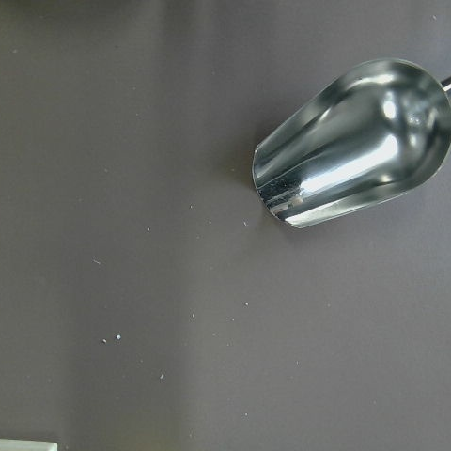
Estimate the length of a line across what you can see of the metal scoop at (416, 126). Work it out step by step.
True size ≈ 8.8 cm
Endpoints: (383, 59), (438, 168)
Size in pixels = √((438 - 383)² + (168 - 59)²) = 122 px
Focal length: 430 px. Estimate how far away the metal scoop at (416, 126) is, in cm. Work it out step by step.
Depth = focal length · true size / size in pixels = 430 · 8.8 / 122 = 31.0 cm
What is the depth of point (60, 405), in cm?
33.7
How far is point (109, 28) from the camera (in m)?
0.340
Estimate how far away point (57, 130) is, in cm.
33.8
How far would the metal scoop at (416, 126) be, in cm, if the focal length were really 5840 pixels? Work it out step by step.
Depth = focal length · true size / size in pixels = 5840 · 8.8 / 122 = 421.2 cm
